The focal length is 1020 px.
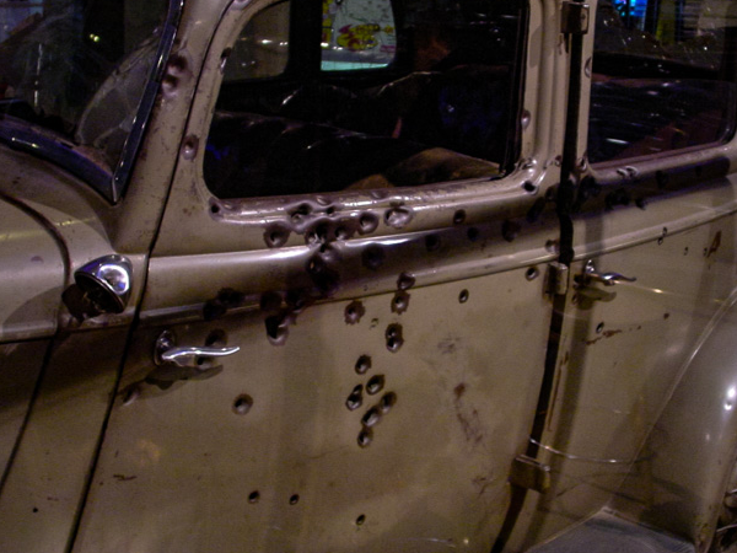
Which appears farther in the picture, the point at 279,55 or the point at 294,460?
the point at 279,55

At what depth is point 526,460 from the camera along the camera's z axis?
2.30 meters

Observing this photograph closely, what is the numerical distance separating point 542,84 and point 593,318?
0.55 m

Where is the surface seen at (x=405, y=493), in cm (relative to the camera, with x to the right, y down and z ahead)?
(8, 44, 208)

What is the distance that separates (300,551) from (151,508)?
36 centimetres

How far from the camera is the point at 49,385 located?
5.14 feet

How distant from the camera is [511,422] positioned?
2.24m

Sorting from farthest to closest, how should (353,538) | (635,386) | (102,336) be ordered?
(635,386) > (353,538) > (102,336)

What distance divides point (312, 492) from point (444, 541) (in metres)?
0.44

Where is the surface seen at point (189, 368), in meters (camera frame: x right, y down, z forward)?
(-0.29, 0.15, 1.65)

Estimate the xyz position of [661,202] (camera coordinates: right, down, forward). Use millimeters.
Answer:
(694, -176, 2426)

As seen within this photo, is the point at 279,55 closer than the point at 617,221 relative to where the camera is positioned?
No

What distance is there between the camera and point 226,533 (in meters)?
1.82

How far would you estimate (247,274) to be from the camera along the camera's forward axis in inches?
67.3

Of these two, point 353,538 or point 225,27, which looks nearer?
point 225,27

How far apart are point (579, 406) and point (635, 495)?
1.30ft

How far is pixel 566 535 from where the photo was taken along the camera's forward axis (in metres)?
2.54

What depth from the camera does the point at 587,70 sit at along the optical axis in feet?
7.07

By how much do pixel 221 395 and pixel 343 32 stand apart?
4.39ft

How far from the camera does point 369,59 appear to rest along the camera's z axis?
2.79 metres

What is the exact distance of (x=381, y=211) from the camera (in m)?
1.88

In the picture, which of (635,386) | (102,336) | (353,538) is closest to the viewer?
(102,336)

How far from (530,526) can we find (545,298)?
600 mm
